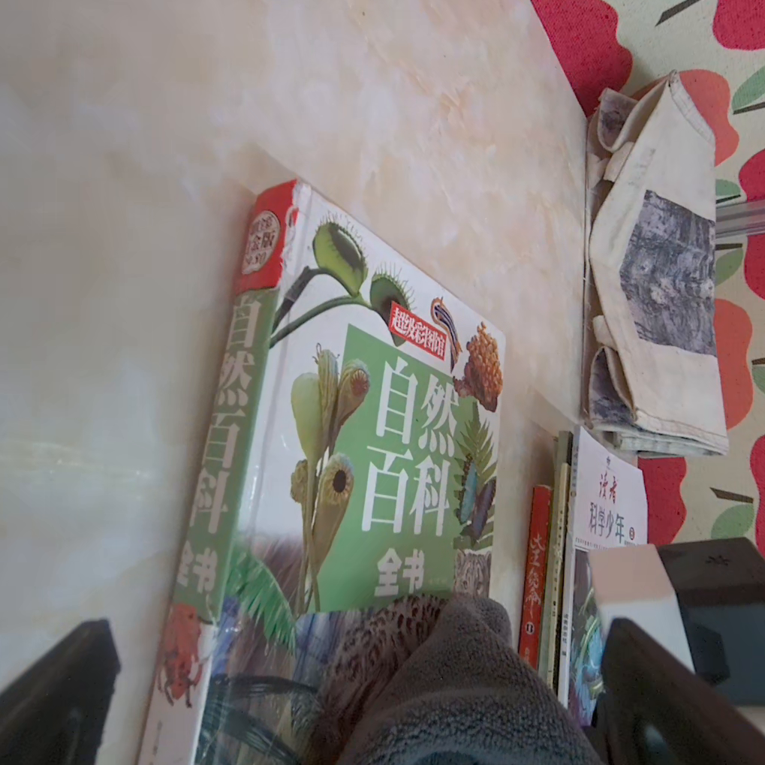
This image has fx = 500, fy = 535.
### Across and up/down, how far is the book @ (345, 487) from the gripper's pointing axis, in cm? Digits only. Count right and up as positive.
(-0.5, -4.1)

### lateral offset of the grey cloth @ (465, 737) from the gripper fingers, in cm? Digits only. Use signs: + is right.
3.3

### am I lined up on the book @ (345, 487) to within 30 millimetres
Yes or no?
No

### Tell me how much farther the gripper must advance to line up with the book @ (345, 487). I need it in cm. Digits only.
8.8

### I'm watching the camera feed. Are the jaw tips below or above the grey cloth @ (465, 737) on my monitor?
Above

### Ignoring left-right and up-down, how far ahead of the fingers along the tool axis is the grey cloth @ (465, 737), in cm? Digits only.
2.8

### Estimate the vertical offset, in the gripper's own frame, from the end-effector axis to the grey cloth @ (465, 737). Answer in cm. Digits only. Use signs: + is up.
-8.4

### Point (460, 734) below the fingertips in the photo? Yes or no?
Yes

